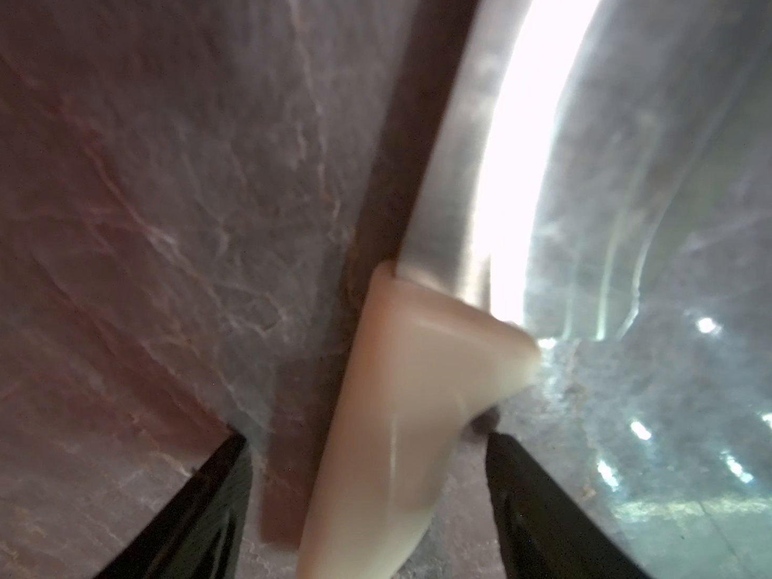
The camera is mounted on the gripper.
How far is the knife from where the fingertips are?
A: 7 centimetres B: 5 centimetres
A
